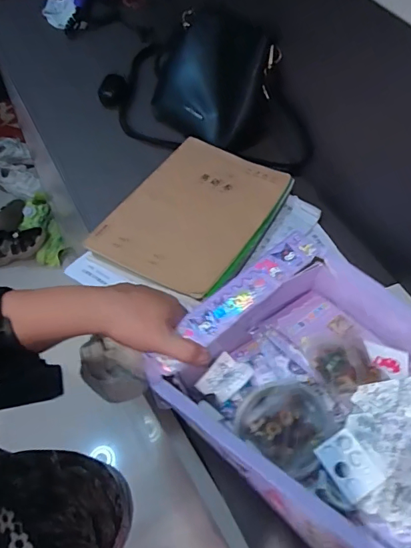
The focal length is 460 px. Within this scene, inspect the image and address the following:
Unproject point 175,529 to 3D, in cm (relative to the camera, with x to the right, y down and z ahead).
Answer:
(-8.4, 73.7, 137.9)

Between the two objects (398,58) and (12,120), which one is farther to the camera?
(12,120)

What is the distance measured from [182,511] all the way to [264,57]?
1.280 meters

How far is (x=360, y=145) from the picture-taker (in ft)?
2.135

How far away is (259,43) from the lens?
610 millimetres

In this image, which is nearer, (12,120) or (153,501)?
(153,501)

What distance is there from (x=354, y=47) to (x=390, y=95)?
0.269 feet

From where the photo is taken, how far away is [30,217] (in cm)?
182.3

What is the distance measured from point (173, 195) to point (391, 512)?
44.1cm

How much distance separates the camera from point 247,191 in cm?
63.8

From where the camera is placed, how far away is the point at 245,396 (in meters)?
0.472

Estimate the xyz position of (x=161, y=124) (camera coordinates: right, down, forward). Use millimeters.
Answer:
(-72, -247, 740)

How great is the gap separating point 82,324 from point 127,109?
0.479 metres

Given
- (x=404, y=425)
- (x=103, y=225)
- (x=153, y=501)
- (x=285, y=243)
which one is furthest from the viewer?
(x=153, y=501)

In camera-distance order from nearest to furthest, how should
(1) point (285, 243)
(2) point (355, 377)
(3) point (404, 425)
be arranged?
(3) point (404, 425) < (2) point (355, 377) < (1) point (285, 243)

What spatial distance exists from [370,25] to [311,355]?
425 millimetres

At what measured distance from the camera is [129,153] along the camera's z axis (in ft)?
2.449

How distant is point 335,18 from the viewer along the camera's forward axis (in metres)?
0.559

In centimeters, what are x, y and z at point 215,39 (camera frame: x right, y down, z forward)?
(1.6, -37.1, 69.6)

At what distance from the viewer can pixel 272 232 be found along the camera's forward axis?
635 mm

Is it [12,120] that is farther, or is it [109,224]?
[12,120]

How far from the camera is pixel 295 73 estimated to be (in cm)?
62.7

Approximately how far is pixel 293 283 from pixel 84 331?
0.259 m
